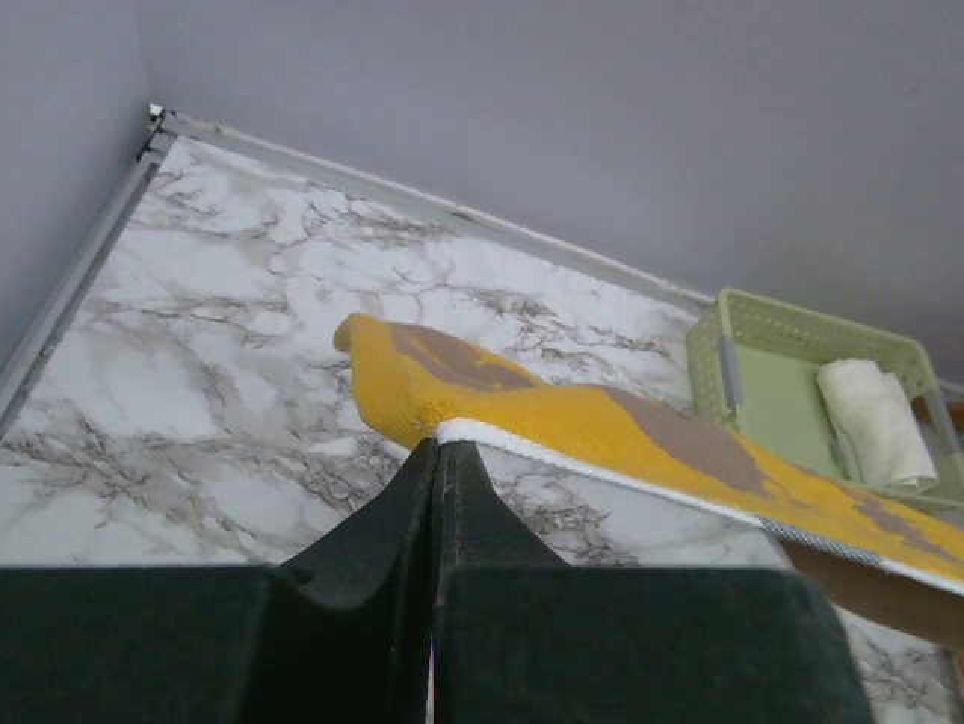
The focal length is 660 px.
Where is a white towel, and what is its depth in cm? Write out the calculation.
Location: (866, 402)
Edge pixels: (847, 360), (902, 490)
Apparent size = sqrt((902 - 847)^2 + (490 - 360)^2) = 141 px
Physical size: about 16.1 cm
Distance from the camera = focal length * physical size / apparent size = 660 * 16.1 / 141 = 75.4 cm
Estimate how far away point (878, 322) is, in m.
0.810
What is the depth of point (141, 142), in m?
0.689
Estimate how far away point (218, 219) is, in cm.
64.2
